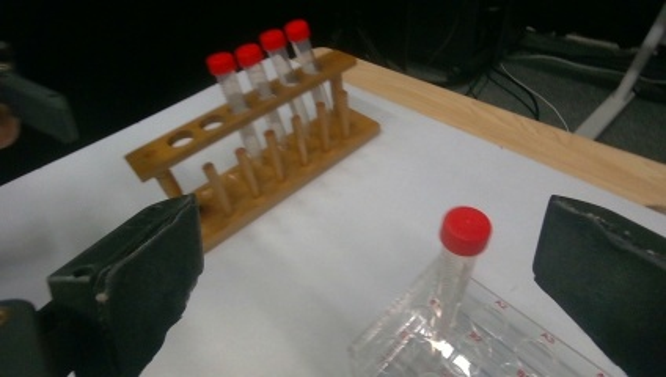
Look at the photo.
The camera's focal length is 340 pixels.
The red cap at x=465, y=223 measures 2.0 cm across.
From the look of it, the brown wooden test-tube rack is 33.3 cm from the camera.
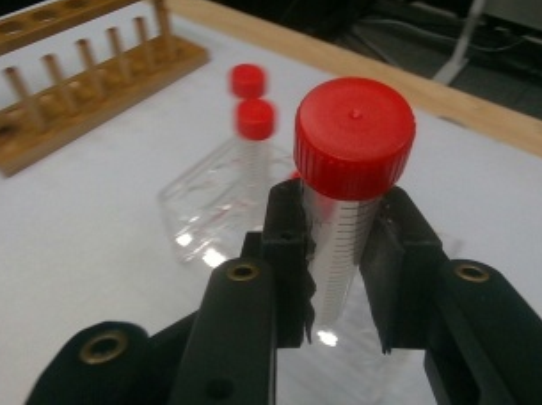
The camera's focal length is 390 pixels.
The red screw cap at x=356, y=116 measures 2.0 cm across.
From the look of it, the wooden rack is 32.6 cm from the camera.
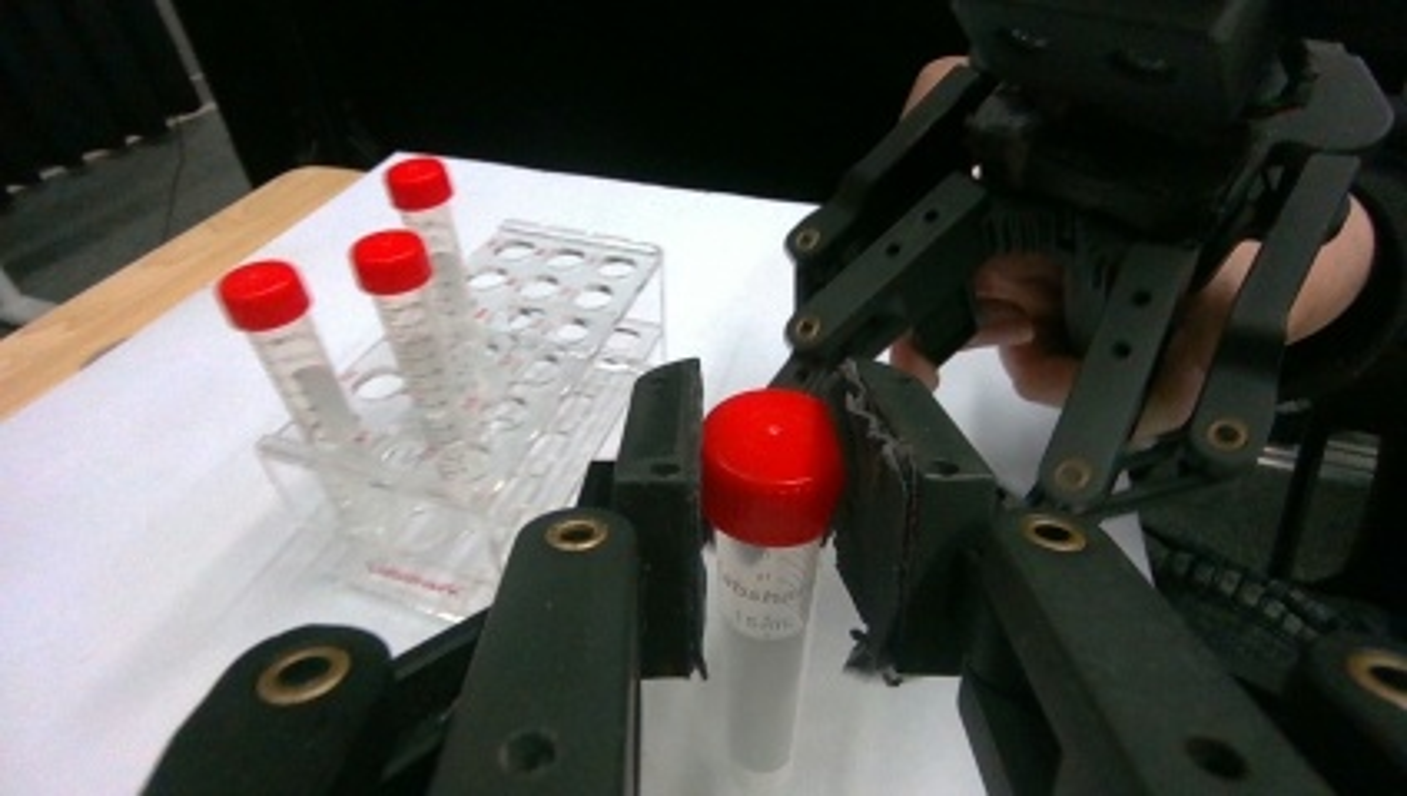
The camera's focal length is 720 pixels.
From the look of it, the red screw cap at x=389, y=253 is 20.0 cm from the camera.
